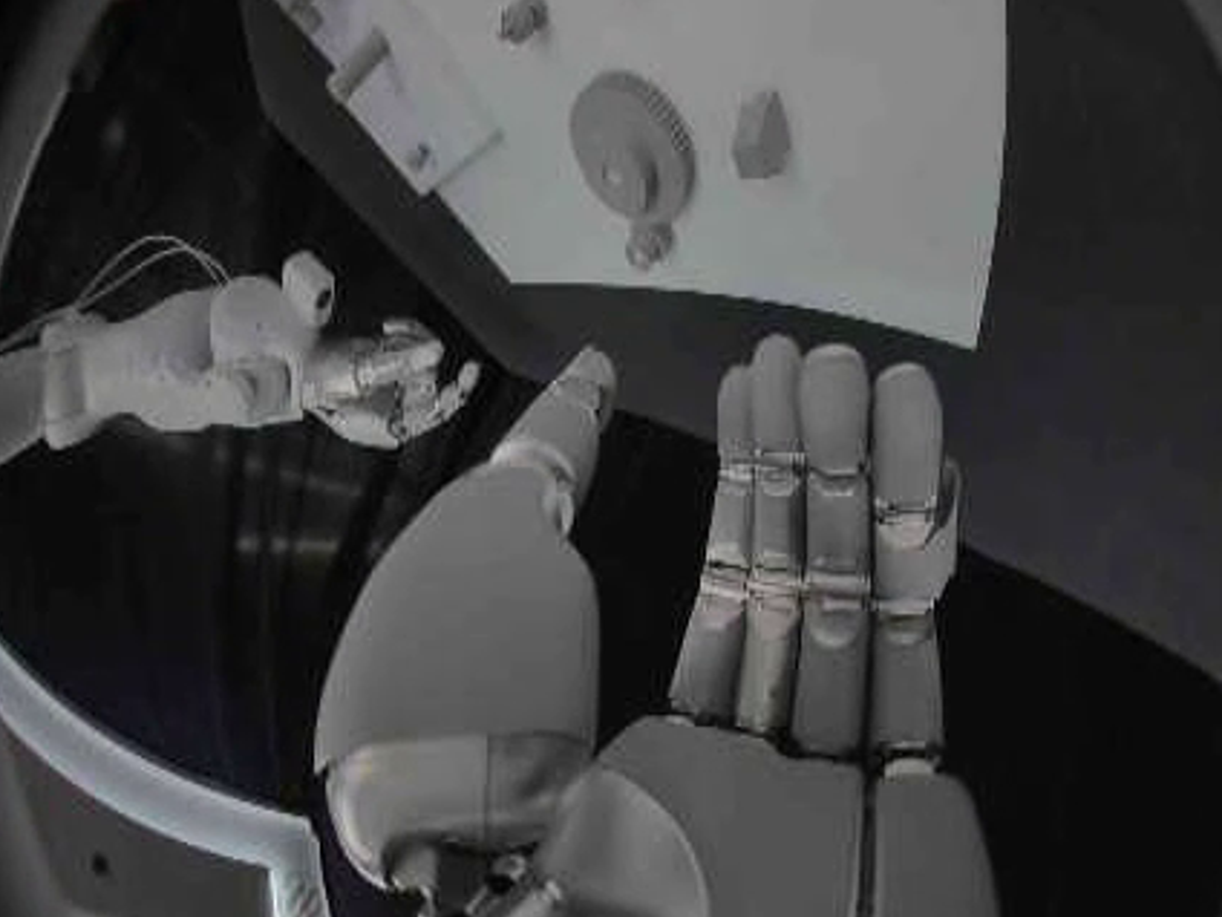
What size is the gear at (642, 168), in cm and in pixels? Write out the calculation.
Real size: about 5.7 cm
Endpoints: (598, 77), (668, 219)
Size in the image = sqrt((668 - 598)^2 + (219 - 77)^2) = 158 px
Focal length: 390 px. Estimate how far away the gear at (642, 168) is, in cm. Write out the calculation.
Depth = focal length * real size / size in the image = 390 * 5.7 / 158 = 14.1 cm
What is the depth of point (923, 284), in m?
0.12
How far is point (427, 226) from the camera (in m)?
0.34
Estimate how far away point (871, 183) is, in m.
0.11
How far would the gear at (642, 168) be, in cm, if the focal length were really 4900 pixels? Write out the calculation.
Depth = focal length * real size / size in the image = 4900 * 5.7 / 158 = 176.8 cm
